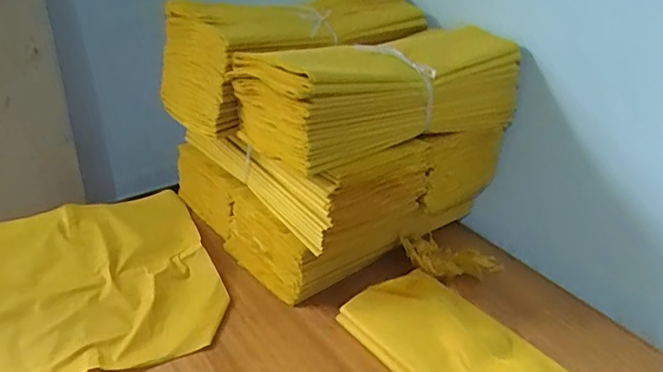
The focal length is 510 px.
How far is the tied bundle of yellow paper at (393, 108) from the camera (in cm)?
59.1
